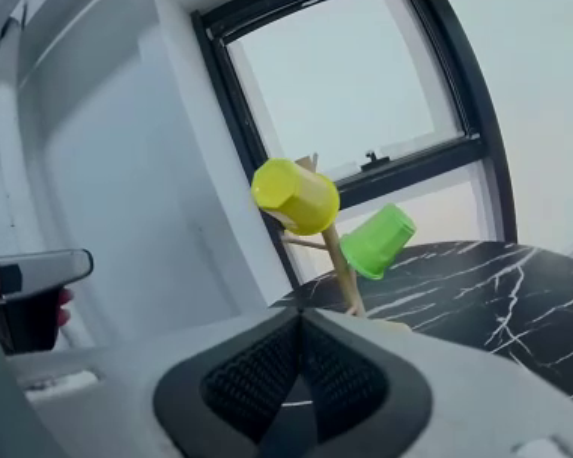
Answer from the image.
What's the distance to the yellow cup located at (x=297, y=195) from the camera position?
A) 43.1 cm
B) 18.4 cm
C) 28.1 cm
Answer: B
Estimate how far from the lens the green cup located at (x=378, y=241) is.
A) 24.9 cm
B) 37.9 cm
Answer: A
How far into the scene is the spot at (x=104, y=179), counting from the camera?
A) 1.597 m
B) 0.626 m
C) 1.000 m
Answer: B
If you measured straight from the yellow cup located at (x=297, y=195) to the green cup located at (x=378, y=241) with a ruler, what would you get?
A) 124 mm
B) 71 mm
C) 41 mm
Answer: A
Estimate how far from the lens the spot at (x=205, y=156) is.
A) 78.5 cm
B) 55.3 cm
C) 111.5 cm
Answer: B
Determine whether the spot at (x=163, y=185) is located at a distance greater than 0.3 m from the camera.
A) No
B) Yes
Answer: B
